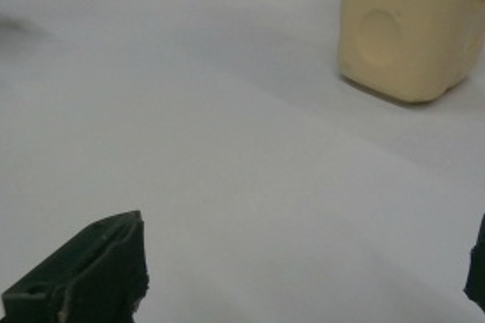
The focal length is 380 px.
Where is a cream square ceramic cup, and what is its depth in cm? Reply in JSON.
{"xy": [410, 39], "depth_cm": 22.6}
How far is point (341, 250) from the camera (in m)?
0.18
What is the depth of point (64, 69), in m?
0.32
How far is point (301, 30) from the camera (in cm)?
35.3
